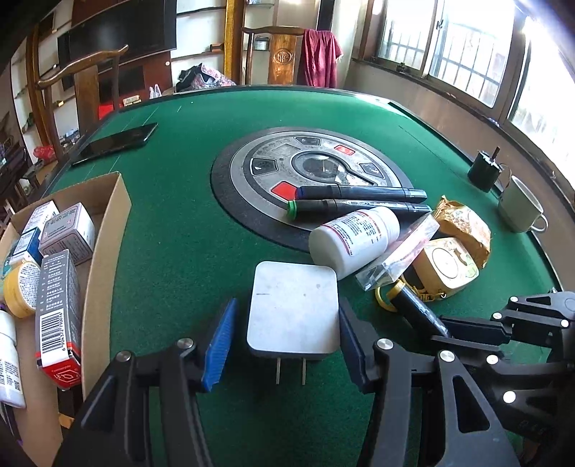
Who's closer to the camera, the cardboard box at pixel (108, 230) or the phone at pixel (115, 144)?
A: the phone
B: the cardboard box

B: the cardboard box

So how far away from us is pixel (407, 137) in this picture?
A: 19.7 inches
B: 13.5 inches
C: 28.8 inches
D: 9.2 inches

B: 13.5 inches

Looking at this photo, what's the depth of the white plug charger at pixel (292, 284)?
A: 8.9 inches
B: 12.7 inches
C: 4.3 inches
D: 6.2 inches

C: 4.3 inches

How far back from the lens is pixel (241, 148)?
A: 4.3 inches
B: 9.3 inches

B: 9.3 inches

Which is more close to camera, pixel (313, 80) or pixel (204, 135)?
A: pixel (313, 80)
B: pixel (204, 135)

B: pixel (204, 135)

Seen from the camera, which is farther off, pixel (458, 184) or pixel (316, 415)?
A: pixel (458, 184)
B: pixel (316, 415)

A: pixel (458, 184)

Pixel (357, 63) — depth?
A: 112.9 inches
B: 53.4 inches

B: 53.4 inches

